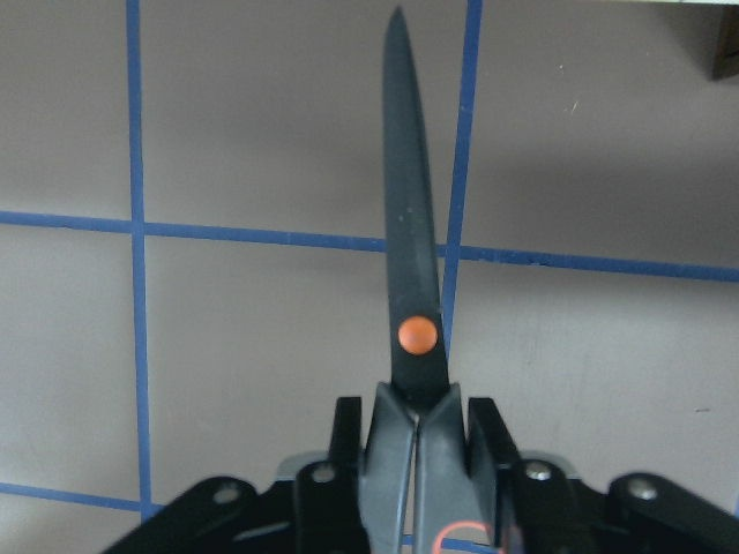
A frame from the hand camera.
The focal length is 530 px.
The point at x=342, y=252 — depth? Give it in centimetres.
39.6 centimetres
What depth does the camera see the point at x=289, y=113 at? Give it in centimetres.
38.3 centimetres
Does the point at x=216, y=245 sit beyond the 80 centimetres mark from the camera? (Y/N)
N
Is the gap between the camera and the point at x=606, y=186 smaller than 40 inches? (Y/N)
Y
